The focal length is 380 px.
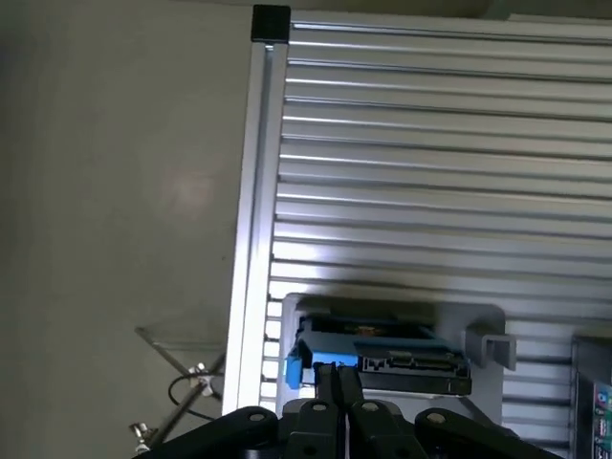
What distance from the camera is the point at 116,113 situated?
51.04 inches

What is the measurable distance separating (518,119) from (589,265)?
0.162 meters

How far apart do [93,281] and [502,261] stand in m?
1.281

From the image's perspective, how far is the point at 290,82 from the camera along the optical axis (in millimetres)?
390

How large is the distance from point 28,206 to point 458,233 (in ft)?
4.745

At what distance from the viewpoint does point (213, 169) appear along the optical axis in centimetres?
126.0

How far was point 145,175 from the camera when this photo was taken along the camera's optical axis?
1.275 meters

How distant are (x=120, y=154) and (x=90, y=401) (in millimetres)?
836

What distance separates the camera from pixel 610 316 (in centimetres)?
36.6

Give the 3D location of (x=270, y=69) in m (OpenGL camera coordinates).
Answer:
(-0.037, 0.172, -0.391)

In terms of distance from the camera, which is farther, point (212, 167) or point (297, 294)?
point (212, 167)

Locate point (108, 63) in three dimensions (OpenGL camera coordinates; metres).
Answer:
(-0.691, 0.599, -1.308)

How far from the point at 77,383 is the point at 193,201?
2.375 feet

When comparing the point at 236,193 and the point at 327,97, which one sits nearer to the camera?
the point at 327,97

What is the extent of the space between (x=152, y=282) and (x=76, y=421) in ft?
1.733

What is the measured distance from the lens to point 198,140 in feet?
4.166

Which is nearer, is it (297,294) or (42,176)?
(297,294)

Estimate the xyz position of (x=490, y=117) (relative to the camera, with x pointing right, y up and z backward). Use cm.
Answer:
(18.8, 11.9, -38.0)

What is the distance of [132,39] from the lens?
1.306 metres

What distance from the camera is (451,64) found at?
38.3cm

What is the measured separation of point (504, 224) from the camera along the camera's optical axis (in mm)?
374
